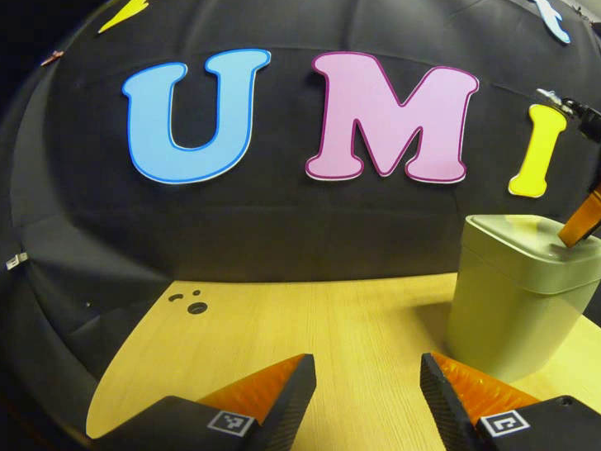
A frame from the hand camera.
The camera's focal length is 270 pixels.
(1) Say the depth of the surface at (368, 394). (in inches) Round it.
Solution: 12 in.
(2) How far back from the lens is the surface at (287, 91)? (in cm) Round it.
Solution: 44 cm.
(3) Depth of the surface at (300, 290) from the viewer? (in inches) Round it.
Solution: 25 in.
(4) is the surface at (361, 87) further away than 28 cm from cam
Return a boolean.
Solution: True
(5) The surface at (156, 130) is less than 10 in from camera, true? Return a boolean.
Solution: False
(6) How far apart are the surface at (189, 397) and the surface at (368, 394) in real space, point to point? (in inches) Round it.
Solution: 11 in.
